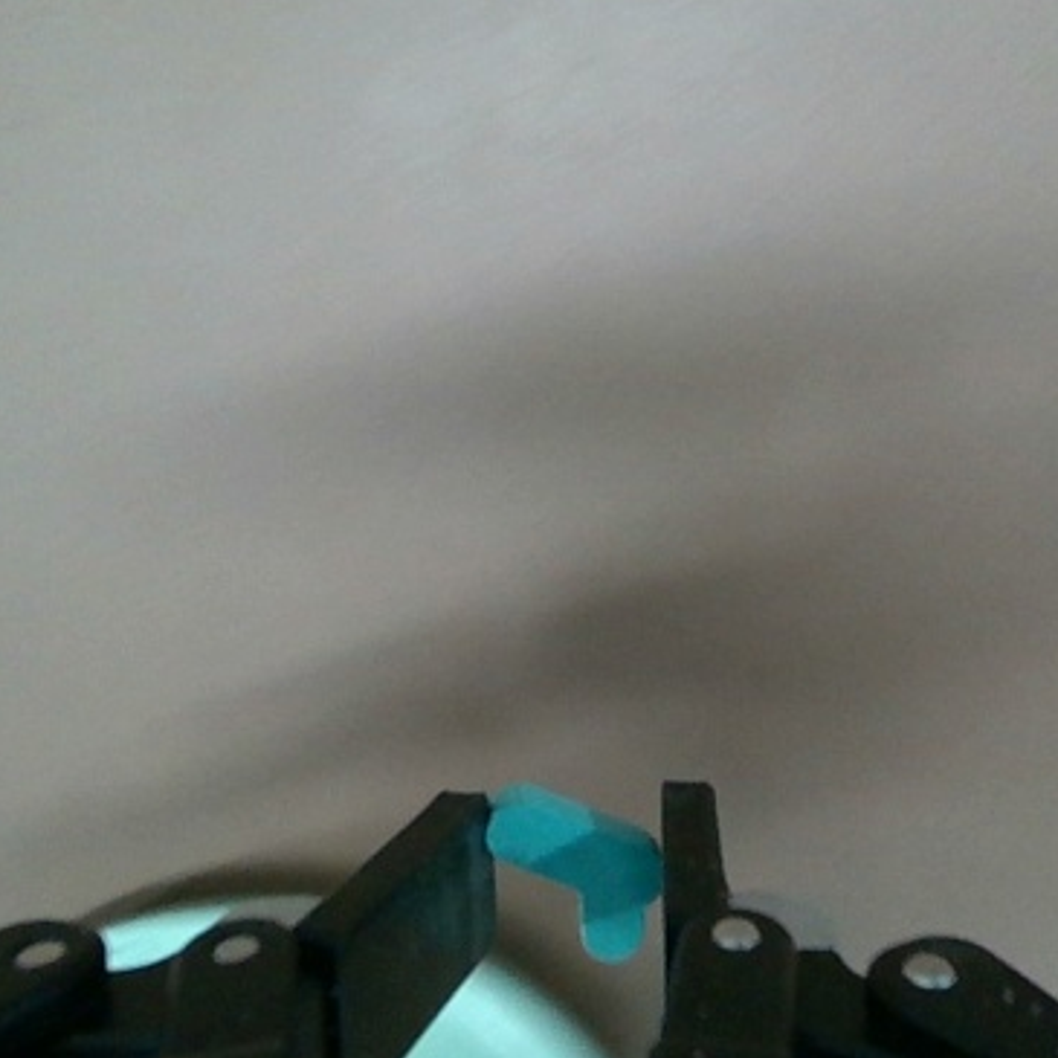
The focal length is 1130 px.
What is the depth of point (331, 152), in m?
0.241
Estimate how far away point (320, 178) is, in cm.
24.3
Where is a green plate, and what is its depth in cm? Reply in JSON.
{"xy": [479, 1053], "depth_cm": 27.5}
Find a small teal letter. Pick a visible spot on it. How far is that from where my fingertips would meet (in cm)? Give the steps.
Where the fingertips would meet: at (561, 846), depth ~ 16.4 cm
Small teal letter: at (569, 850), depth ~ 14.8 cm
Ahead = object depth - fingertip depth = 14.8 - 16.4 = -1.6 cm
Right of the fingertips ~ 0.2 cm
Down from the fingertips ~ -0.6 cm
Distance = sqrt(ahead**2 + right**2 + down**2) = sqrt((-1.6)**2 + 0.2**2 + (-0.6)**2) = 1.7 cm
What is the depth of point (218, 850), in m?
0.272
